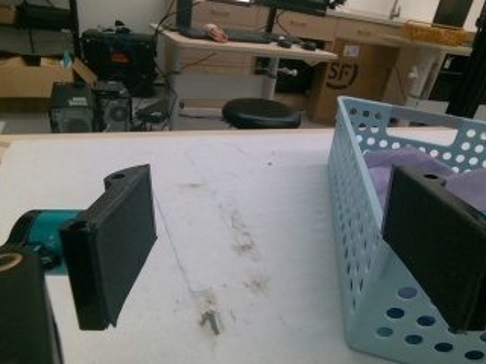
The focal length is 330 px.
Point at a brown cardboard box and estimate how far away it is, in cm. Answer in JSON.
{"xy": [354, 76], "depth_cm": 257.6}
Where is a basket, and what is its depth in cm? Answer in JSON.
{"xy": [419, 32], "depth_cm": 205.7}
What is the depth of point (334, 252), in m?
0.26
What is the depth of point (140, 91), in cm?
268.6
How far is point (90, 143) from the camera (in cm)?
38.3
